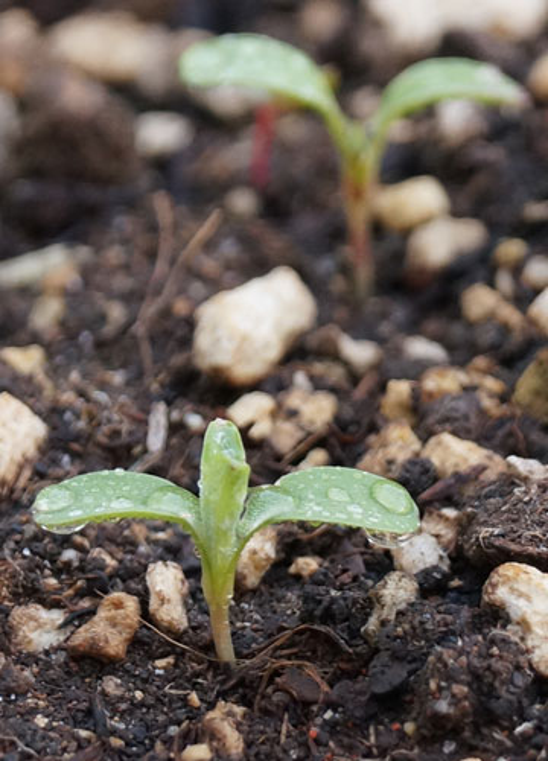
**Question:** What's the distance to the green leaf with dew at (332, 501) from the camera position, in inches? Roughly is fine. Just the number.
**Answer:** 4

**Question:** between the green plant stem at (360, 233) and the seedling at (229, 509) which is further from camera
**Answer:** green plant stem

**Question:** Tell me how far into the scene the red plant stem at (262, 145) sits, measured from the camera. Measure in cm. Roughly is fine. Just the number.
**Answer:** 17

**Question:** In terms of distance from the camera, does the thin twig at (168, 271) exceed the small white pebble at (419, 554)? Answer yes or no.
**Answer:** Yes.

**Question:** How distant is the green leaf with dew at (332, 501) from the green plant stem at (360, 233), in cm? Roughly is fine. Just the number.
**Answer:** 5

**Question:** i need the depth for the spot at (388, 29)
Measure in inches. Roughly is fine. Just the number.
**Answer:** 7

